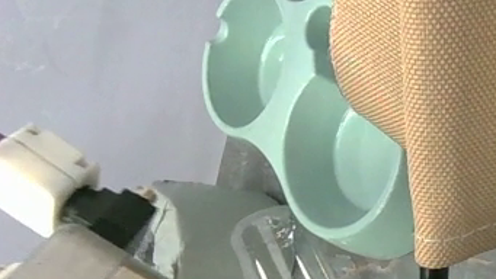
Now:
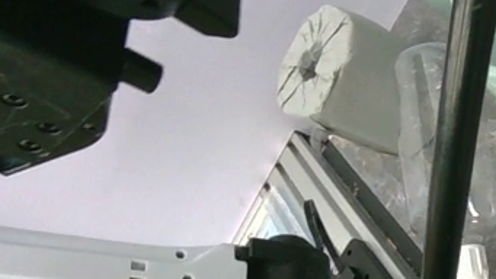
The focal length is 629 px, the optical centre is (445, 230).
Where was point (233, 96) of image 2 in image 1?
hidden
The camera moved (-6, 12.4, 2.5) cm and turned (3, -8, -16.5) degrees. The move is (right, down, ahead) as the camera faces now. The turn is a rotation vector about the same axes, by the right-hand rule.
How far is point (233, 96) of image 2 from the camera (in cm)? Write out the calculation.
Same point in image 1: hidden, so can't triangulate
Depth ≈ 68.5 cm
